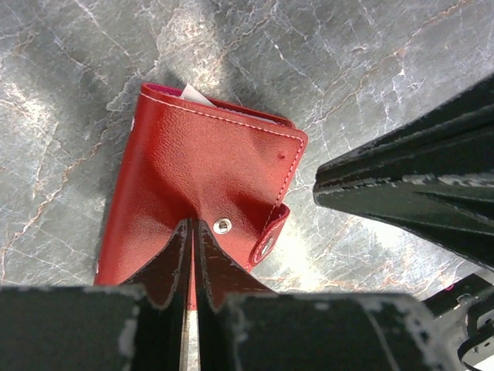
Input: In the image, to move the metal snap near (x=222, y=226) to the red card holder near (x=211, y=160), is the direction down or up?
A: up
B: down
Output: A
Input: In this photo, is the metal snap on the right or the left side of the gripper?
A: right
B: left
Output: A
